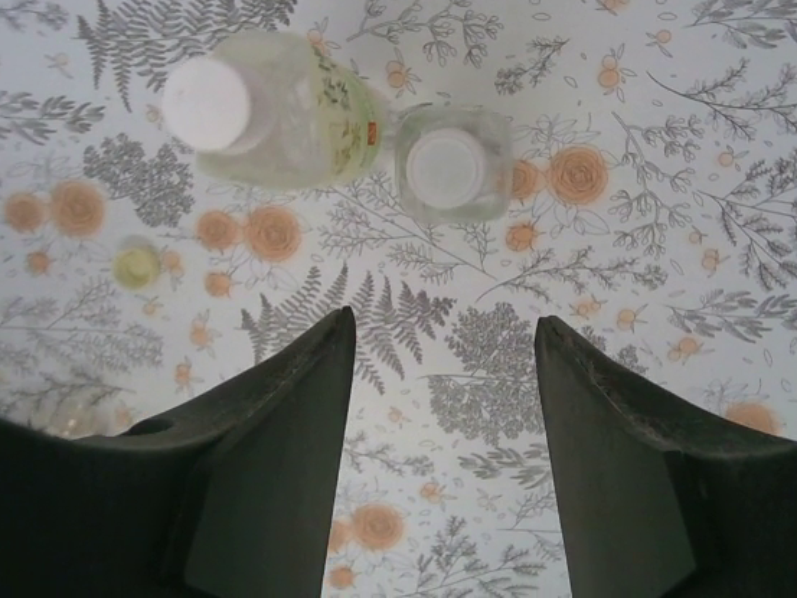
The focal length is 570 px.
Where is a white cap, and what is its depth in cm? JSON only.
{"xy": [446, 164], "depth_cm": 22.7}
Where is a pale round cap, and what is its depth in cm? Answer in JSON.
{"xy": [206, 92], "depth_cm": 17.4}
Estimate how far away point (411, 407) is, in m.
0.416
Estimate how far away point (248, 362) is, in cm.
42.0
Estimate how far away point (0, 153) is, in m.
0.407
